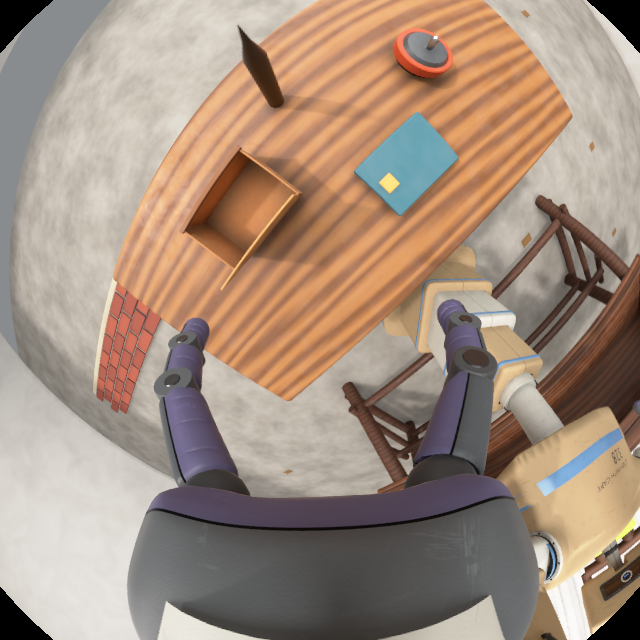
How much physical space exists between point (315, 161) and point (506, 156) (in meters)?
0.423

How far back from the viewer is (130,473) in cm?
230.5

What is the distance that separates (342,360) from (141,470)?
11.043ft

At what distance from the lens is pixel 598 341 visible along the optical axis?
71.0 centimetres

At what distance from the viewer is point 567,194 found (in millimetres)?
1013

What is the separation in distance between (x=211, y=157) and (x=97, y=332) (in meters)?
2.056

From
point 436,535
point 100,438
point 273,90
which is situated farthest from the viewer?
point 100,438

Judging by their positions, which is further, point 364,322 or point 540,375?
point 540,375

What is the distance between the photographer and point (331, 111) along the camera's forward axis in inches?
13.43

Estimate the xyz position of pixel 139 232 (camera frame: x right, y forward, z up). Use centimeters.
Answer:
(-40.1, 43.4, 19.4)

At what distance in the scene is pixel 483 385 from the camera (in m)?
0.069

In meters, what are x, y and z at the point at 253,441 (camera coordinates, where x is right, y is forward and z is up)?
(-0.622, 2.105, -1.137)

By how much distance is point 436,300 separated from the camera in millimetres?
878

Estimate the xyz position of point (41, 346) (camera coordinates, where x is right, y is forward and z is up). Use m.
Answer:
(-3.267, 1.610, -0.311)

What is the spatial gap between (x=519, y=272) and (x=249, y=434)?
2412 mm

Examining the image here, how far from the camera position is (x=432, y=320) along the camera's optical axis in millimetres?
927

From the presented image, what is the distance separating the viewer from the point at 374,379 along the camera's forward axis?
1.728m

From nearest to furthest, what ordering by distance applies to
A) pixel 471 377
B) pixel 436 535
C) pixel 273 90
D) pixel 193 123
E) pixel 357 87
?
pixel 436 535
pixel 471 377
pixel 273 90
pixel 357 87
pixel 193 123

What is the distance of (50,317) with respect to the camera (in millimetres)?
1435

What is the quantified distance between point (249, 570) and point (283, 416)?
205.4 centimetres

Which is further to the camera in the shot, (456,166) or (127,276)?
(127,276)

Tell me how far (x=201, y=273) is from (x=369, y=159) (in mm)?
402

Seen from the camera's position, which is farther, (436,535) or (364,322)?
(364,322)
